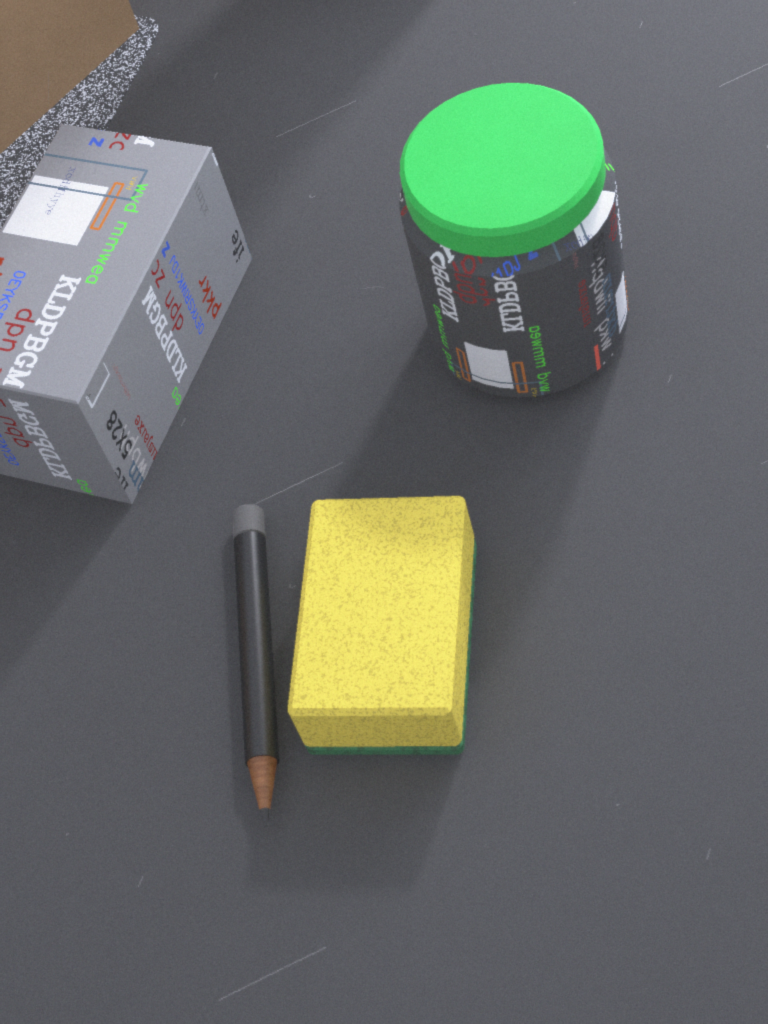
Work out how long the jar is. No need to be exact. Reply in plain English. Around 0.12 meters, longest side.
Work out how long the sponge at (x=385, y=627) is. No need to be exact. Reply in plain English. Around 0.09 meters, longest side.
How far away does the box at (x=109, y=304) sit from the point where this was shot? No need to be exact. Reply in plain English. It's about 0.69 meters away.
